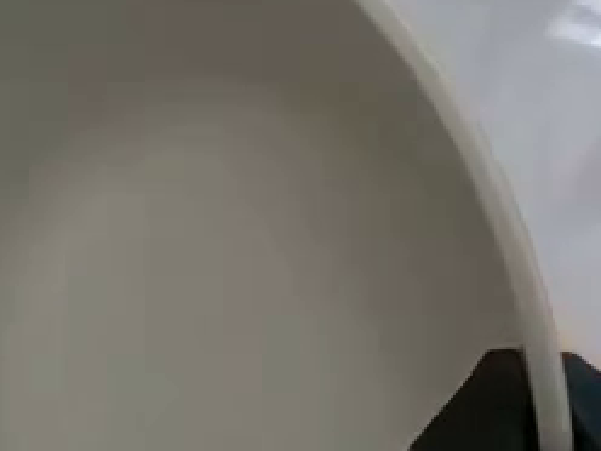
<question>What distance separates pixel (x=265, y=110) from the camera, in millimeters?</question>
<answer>about 141 mm</answer>
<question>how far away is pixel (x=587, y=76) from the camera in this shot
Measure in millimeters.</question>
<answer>about 518 mm</answer>
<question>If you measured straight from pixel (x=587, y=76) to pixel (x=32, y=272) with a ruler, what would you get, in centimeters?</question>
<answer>about 44.7 cm</answer>
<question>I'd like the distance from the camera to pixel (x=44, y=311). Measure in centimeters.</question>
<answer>about 16.3 cm</answer>
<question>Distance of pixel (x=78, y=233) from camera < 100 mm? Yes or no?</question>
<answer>no</answer>
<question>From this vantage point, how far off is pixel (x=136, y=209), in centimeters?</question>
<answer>about 15.6 cm</answer>
